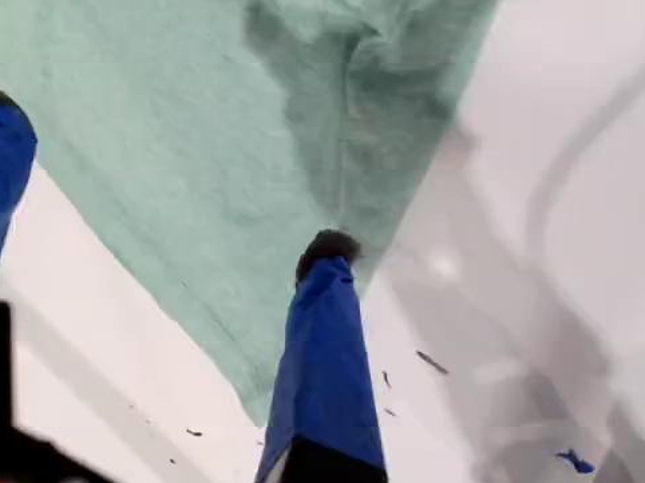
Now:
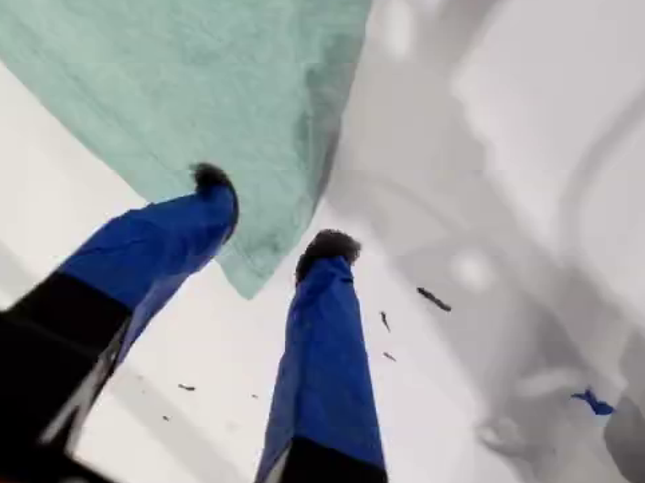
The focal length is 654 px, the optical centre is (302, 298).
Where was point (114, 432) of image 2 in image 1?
[120, 475]
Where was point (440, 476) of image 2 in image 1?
out of view
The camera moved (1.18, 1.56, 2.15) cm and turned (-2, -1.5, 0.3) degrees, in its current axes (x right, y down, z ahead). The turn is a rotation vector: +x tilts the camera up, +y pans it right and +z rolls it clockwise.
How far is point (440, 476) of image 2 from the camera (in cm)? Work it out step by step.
In image 1: out of view, so can't triangulate
Depth by eye ≈ 29.6 cm
